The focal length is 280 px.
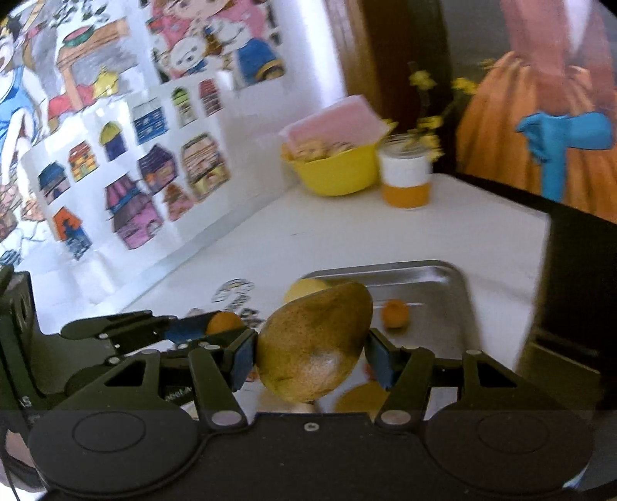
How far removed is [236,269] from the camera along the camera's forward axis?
420 millimetres

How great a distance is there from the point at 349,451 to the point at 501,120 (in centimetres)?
72.8

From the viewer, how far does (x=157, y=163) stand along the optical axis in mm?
361

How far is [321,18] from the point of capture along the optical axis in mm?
422

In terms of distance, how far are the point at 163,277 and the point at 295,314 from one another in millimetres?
402

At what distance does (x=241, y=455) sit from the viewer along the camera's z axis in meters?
0.044

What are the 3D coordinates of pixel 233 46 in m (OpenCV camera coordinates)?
(-0.134, -0.379, 0.380)

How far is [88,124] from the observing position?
26.5 centimetres

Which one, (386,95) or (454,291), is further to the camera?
(386,95)

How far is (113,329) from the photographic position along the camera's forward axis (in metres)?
0.178

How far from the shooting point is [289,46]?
0.454m

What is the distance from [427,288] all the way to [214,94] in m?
0.433

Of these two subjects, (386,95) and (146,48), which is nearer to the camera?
(146,48)

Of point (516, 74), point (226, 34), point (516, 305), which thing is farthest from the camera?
point (516, 74)

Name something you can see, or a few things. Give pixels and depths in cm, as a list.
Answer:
- brownish-green pear (314, 343): 11.5 cm
- orange (224, 322): 21.4 cm

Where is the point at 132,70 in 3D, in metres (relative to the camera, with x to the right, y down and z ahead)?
(-0.256, -0.281, 0.283)

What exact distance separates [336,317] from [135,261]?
390 mm

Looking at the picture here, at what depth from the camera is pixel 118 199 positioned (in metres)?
0.339
